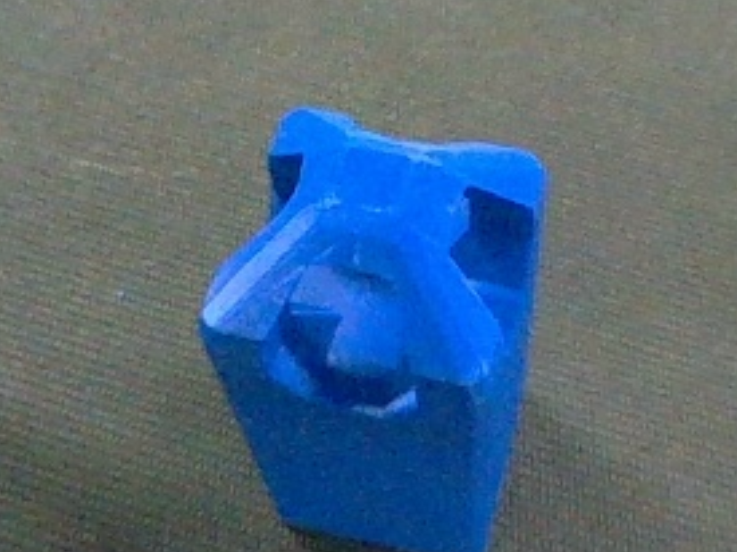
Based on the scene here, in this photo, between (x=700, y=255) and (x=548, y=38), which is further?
(x=548, y=38)

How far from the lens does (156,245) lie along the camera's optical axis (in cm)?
27.3

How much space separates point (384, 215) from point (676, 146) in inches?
6.08

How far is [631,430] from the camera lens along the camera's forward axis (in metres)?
0.235

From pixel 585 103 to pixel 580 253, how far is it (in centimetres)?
5.1

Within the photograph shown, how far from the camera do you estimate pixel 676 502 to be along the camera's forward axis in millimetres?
224

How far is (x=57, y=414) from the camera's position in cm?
24.7

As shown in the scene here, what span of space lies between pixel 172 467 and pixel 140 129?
0.100 meters

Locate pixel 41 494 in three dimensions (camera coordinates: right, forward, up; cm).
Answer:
(-6.9, 23.6, -4.7)

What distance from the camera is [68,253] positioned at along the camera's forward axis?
0.895 feet

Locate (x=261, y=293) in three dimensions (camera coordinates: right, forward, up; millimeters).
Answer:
(-15, 158, -3)

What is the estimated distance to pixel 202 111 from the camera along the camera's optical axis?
0.298m

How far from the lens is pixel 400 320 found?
15.8cm

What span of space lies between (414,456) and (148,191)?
0.438 ft

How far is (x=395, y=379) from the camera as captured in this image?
0.534 ft

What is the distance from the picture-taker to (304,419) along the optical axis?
0.175 m

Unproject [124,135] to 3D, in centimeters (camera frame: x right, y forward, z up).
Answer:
(-6.2, 29.5, 3.6)

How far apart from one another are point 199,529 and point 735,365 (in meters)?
0.126

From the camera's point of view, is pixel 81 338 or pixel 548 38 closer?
pixel 81 338

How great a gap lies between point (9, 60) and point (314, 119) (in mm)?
166
